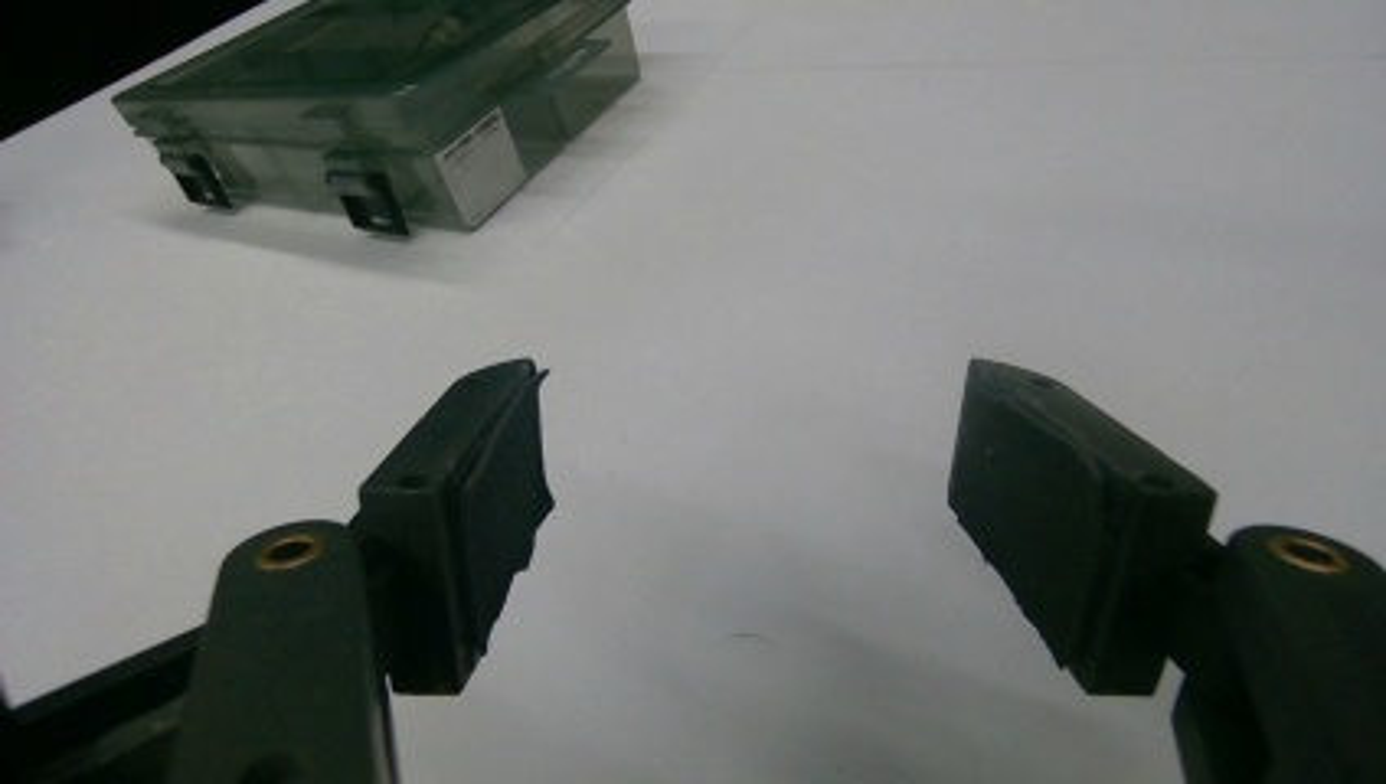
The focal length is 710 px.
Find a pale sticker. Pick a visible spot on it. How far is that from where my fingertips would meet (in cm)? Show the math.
Where the fingertips would meet: pixel (747, 446), depth ≈ 11.2 cm
Pale sticker: pixel (478, 161), depth ≈ 24.8 cm
Ahead = object depth - fingertip depth = 24.8 - 11.2 = 13.6 cm
Right of the fingertips ≈ -8.3 cm
Down from the fingertips ≈ -9.0 cm
Total distance = √(ahead² + right² + down²) = √(13.6² + (-8.3)² + (-9.0)²) = 18.3 cm
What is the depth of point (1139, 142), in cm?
21.1
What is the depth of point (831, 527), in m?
0.144
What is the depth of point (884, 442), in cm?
15.5
